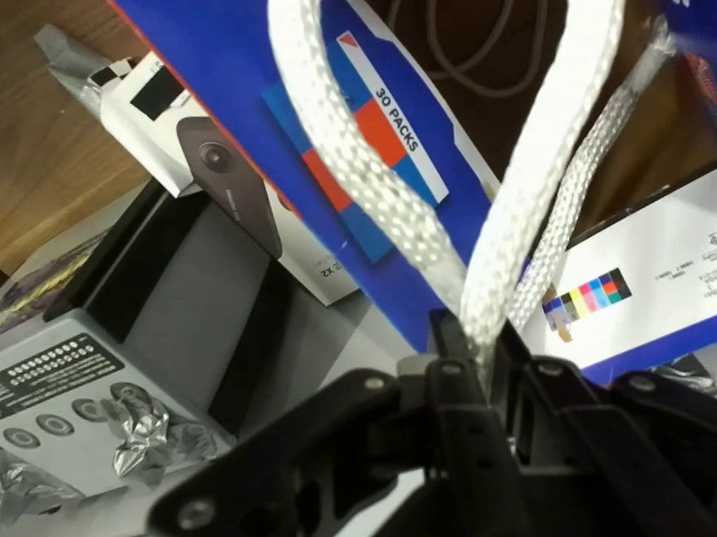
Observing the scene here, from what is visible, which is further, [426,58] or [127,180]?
[127,180]

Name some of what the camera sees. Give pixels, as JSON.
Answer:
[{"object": "white ropes", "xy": [532, 179]}]

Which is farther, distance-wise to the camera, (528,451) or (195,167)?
(195,167)

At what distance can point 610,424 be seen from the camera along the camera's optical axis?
0.323ft

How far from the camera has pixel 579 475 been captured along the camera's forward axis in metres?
0.09

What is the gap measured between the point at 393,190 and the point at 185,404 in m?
0.25

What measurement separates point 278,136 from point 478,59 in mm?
232

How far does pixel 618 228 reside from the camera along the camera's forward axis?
0.846 feet

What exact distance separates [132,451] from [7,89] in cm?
31.2

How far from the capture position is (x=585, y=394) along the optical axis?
0.12m

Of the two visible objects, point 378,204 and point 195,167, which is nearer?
point 378,204

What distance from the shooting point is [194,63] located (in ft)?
0.61

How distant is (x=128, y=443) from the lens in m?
0.34

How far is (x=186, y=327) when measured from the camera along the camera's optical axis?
36.4 cm

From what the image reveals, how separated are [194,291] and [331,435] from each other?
0.30 metres

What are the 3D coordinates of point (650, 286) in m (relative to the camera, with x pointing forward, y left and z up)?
(0.249, -0.134, -0.008)

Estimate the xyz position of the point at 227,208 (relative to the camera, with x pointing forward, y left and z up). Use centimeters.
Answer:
(42.1, 10.0, 4.6)

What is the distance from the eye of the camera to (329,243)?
0.22m
